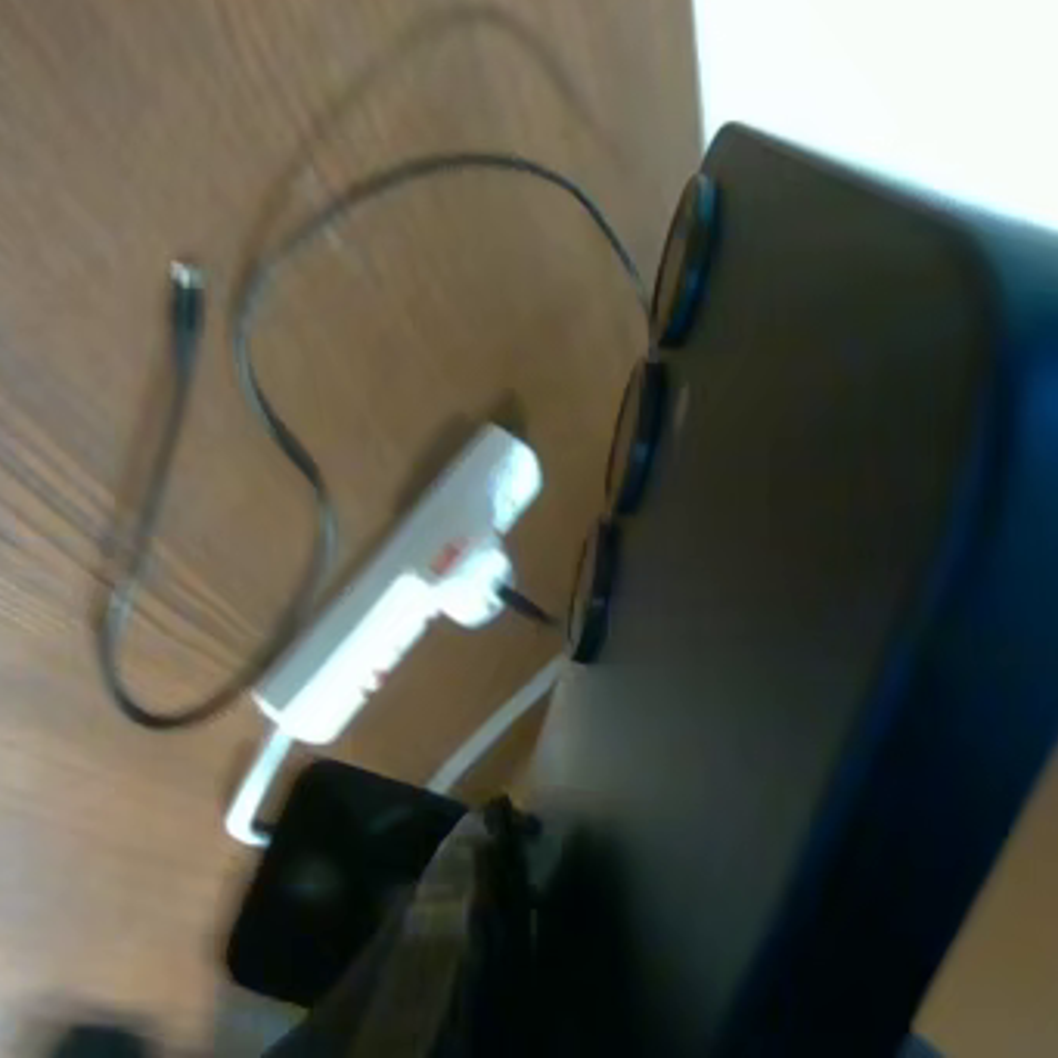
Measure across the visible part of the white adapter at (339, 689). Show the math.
Physical size ≈ 26.8 cm
Edge pixels: (227, 817), (537, 467)
Size in pixels = √((537 − 227)² + (817 − 467)²) = 468 px
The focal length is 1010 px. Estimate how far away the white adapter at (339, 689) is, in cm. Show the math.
Depth = focal length × physical size ÷ size in pixels = 1010 × 26.8 ÷ 468 = 57.8 cm
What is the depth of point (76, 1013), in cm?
54.9
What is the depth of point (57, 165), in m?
0.307
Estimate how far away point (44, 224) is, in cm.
31.3
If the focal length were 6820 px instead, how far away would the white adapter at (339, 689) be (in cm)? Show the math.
Depth = focal length × physical size ÷ size in pixels = 6820 × 26.8 ÷ 468 = 390.5 cm
